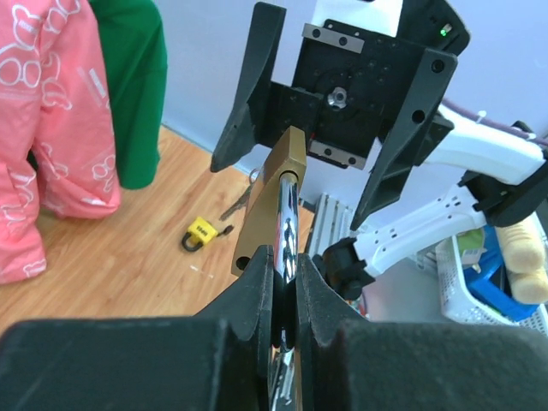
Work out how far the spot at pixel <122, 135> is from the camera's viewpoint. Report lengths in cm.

50.8

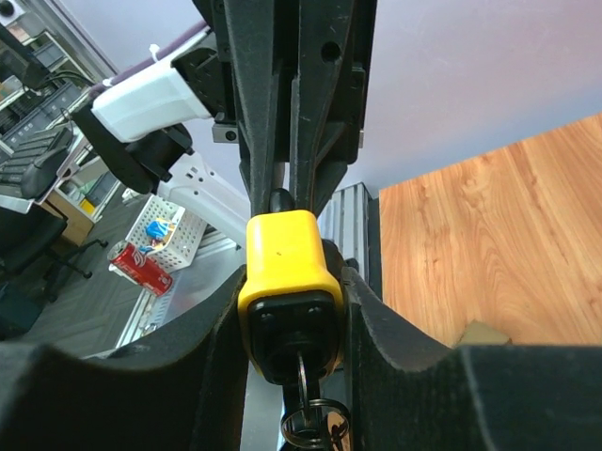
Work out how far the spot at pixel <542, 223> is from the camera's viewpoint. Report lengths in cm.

55.4

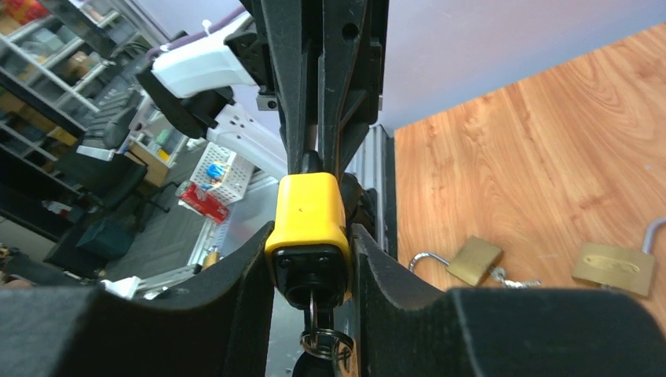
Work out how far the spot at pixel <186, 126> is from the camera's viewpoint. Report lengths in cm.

49.0

